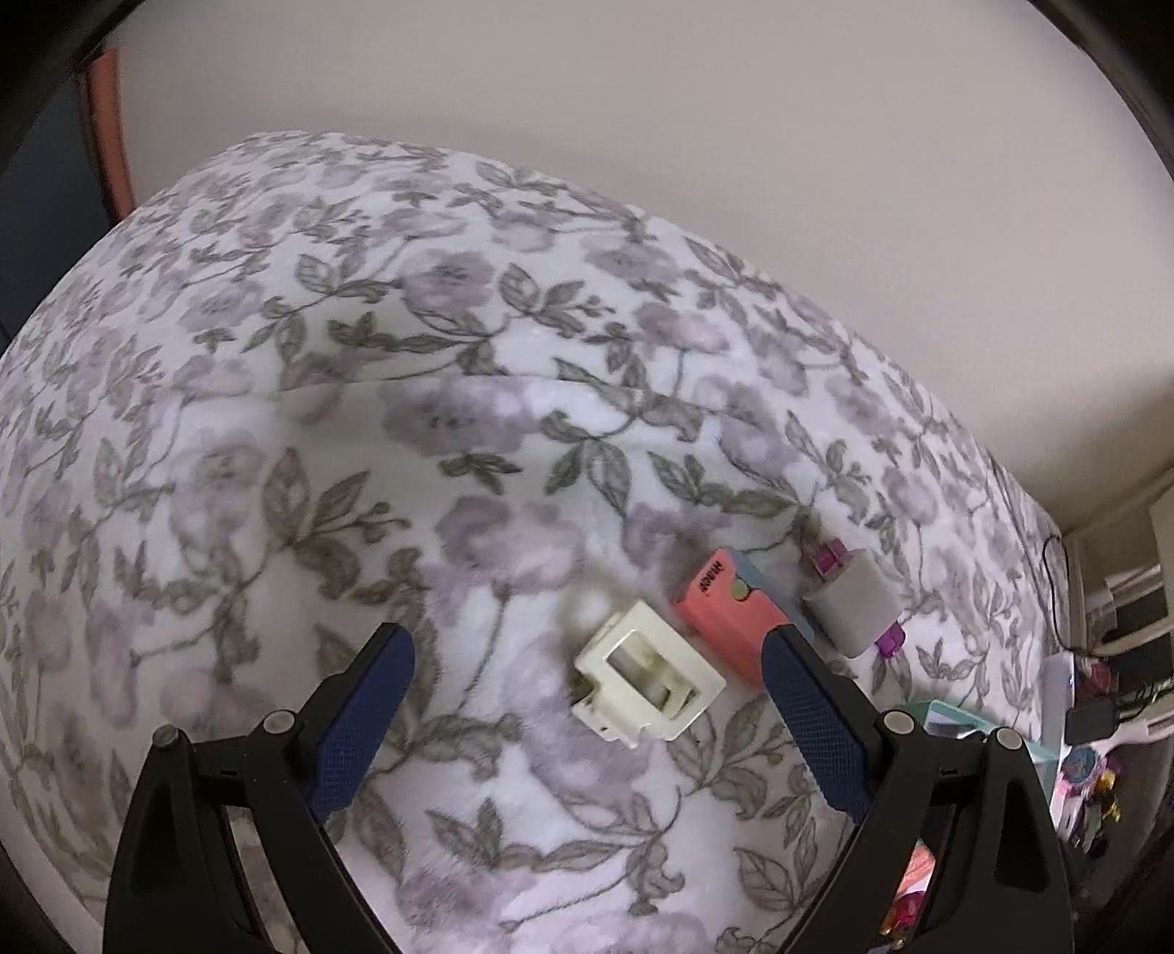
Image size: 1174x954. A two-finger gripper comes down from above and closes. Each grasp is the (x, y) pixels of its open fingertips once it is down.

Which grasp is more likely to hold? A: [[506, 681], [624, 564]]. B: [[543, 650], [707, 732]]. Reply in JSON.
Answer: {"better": "B", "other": "slips"}

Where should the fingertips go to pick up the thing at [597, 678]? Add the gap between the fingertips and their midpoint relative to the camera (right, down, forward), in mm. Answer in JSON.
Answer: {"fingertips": [[569, 624], [690, 740]], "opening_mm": 73, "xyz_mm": [19, 75, 175]}

